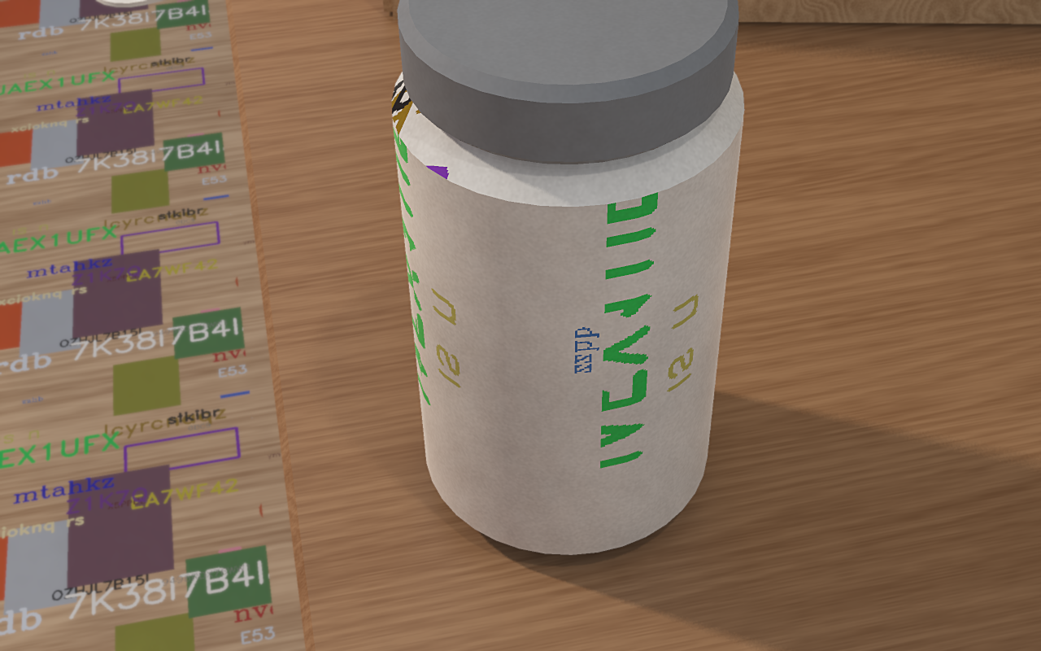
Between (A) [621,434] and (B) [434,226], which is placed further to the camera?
(A) [621,434]

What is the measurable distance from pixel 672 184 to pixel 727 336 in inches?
4.64

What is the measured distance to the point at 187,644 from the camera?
1254 mm

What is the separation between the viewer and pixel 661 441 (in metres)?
0.27

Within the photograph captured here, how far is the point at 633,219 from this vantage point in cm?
22.9

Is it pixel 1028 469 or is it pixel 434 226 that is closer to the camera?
pixel 434 226

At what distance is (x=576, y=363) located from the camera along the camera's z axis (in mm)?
249

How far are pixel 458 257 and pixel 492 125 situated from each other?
0.03 meters

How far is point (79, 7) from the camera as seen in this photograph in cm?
204.8

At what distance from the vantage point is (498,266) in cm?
23.7

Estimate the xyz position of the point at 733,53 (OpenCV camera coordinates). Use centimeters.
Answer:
(3.5, -4.4, 23.1)

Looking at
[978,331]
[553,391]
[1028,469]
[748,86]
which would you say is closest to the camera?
[553,391]

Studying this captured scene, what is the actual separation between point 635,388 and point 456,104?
2.58 inches

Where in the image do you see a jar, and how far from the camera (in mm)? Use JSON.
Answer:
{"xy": [567, 255], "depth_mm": 232}

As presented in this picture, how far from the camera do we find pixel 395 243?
0.37 meters

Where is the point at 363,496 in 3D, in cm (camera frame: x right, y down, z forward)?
(-3.4, 3.7, 30.7)

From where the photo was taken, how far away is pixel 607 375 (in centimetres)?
25.2

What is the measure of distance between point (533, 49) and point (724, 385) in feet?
0.42
